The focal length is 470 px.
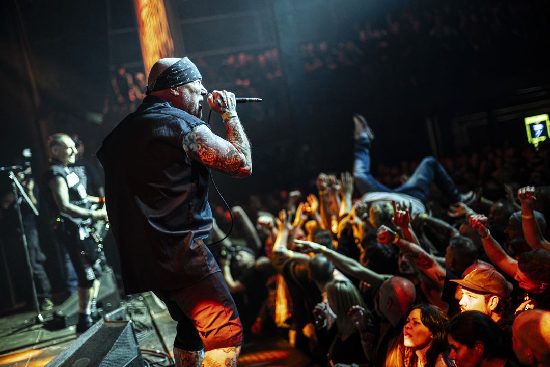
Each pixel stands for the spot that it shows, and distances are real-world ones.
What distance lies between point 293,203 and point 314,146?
5293 millimetres

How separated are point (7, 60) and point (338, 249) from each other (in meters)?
3.66

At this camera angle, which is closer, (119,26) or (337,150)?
(119,26)

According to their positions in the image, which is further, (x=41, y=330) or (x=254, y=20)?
(x=254, y=20)

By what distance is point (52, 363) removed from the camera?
2398mm

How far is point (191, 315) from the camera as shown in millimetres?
1689

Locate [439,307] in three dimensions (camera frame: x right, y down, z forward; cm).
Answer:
(97, 73, 279)

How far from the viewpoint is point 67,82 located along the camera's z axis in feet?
16.6

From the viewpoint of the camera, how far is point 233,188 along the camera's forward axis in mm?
9383

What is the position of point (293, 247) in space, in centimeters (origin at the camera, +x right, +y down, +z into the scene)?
(16, 56, 413)

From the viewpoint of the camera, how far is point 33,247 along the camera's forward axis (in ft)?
14.7

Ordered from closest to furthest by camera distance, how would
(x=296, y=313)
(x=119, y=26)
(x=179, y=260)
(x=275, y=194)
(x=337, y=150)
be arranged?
(x=179, y=260)
(x=296, y=313)
(x=119, y=26)
(x=275, y=194)
(x=337, y=150)

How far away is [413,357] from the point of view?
2.27 m

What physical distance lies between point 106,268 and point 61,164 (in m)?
1.11

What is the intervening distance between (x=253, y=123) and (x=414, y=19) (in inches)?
149

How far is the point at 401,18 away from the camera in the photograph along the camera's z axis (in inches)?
372

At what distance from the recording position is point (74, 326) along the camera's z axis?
4402 mm

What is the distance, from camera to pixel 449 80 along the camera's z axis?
30.3 feet

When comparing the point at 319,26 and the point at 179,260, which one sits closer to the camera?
the point at 179,260

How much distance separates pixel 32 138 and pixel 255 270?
101 inches

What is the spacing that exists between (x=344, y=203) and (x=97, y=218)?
2.51 metres

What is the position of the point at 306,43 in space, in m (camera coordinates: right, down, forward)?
(0.68, -3.01, 10.12)

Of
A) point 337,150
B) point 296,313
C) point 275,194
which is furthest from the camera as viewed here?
point 337,150
